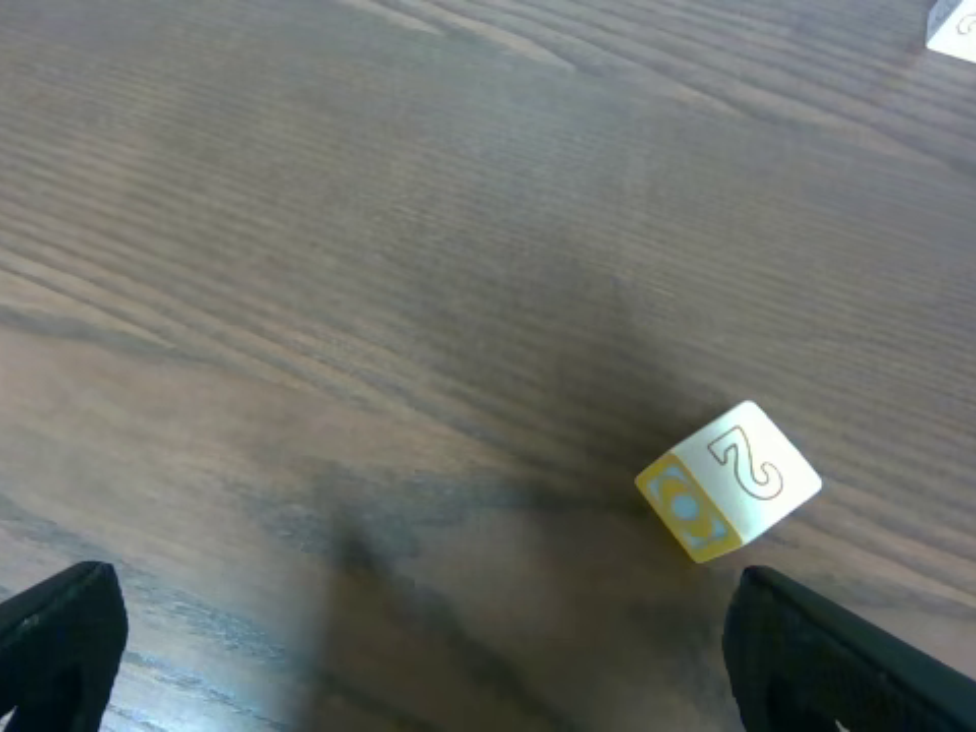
Input: What gripper opening do I need for the cube at (733, 478)? Use mm.
Output: 40
